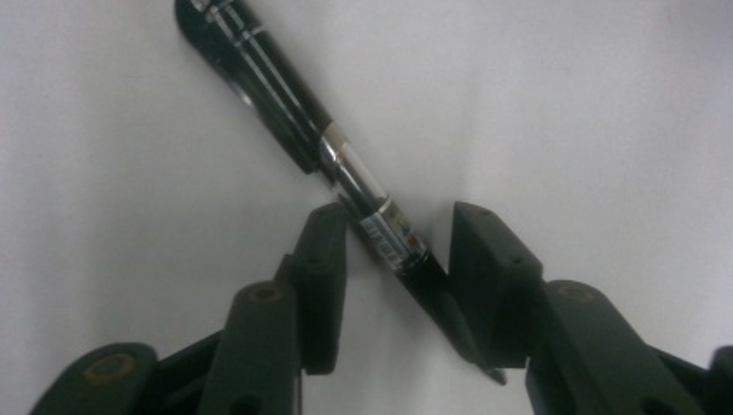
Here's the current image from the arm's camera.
Depth check: is the black pen at (286, 104) in front of the spot at (682, 172) from the camera's point of view? Yes or no?
Answer:
yes
Camera distance of the spot at (109, 220)?
Answer:
101mm
Guess how far the spot at (239, 189) is from the lens.
Answer:
102mm
What's the z-distance of the spot at (393, 120) from the camera?
Answer:
102mm
distance camera the spot at (216, 130)
Answer:
98mm
Report the depth value at the spot at (42, 343).
Answer:
108mm
Depth to the spot at (191, 267), please.
Answer:
107mm
